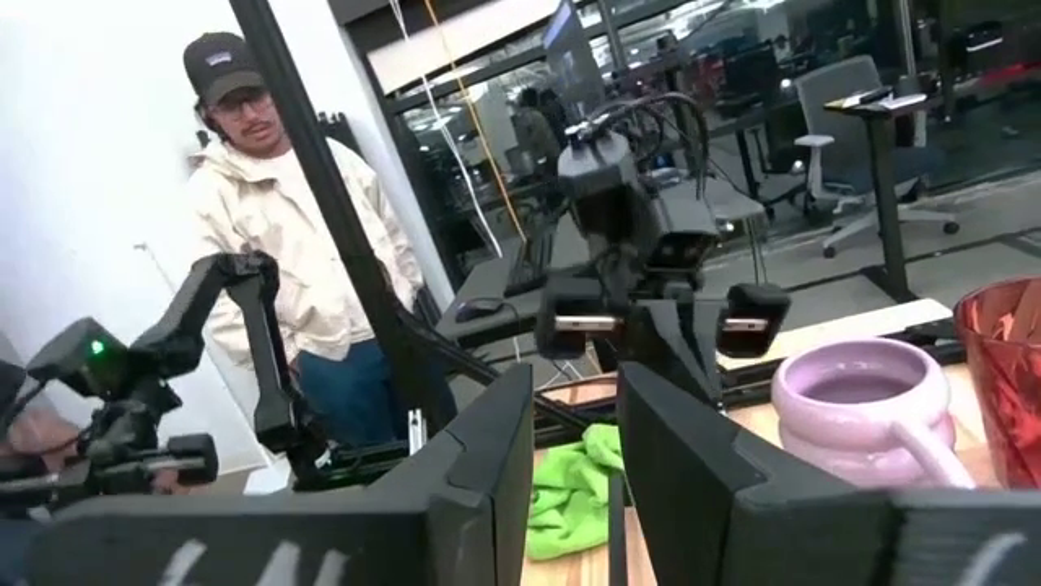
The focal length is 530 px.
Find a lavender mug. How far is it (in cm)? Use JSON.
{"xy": [862, 391], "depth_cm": 31.9}
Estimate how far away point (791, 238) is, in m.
3.613
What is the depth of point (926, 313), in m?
0.766
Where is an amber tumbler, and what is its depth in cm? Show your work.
Location: (999, 310)
Edge pixels: (997, 284), (997, 477)
Span in the image = 477 − 284 = 193 px
Actual span ≈ 11.6 cm
Distance = focal length × actual span / span in the image = 530 × 11.6 / 193 = 31.9 cm
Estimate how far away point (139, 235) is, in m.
2.642
